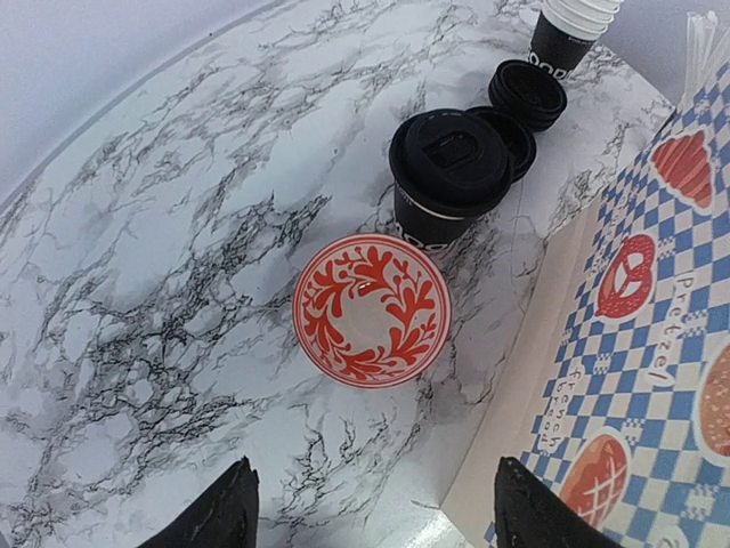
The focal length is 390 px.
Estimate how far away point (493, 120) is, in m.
0.373
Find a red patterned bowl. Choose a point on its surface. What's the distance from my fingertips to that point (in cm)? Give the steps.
Where the fingertips would meet: at (375, 482), depth ≈ 9.3 cm
Red patterned bowl: at (371, 308), depth ≈ 32.0 cm
Ahead = object depth − fingertip depth = 32.0 − 9.3 = 22.7 cm
Right of the fingertips ≈ -0.2 cm
Down from the fingertips ≈ -3.1 cm
Distance = √(ahead² + right² + down²) = √(22.7² + (-0.2)² + (-3.1)²) = 22.9 cm
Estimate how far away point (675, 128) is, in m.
0.171
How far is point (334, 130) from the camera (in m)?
0.390
